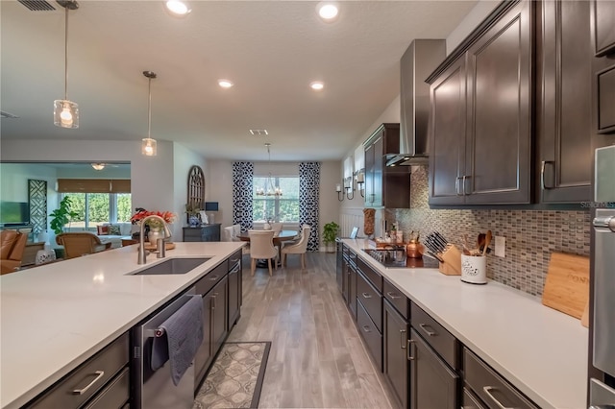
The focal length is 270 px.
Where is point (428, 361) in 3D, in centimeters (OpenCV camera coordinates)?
(57, 74, 125)

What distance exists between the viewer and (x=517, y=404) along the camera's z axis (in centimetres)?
74

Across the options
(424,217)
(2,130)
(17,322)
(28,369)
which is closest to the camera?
(28,369)

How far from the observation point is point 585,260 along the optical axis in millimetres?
1092

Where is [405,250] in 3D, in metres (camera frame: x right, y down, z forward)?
(0.92, 0.42, 2.48)

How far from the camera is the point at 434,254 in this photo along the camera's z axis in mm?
2141

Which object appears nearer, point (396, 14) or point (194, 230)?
point (396, 14)

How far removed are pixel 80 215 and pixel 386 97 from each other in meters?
10.2

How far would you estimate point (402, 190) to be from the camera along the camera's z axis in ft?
9.91

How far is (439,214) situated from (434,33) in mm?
1490

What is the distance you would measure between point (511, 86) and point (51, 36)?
324 centimetres

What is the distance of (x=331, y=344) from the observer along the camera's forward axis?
2.65m

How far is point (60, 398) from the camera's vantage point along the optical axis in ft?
2.57

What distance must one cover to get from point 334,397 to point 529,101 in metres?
2.10

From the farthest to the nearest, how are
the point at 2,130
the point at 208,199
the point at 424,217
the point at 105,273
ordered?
1. the point at 208,199
2. the point at 2,130
3. the point at 424,217
4. the point at 105,273

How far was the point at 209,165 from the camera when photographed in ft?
26.6

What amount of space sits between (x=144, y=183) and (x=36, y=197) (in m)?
5.02

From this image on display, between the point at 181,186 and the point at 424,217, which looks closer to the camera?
the point at 424,217

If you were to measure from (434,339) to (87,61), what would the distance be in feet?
11.7

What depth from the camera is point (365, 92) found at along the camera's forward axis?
318 centimetres

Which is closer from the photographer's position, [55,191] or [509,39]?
[509,39]

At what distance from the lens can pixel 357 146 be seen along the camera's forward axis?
553cm

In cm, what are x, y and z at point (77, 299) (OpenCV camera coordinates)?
(-112, 46, 130)
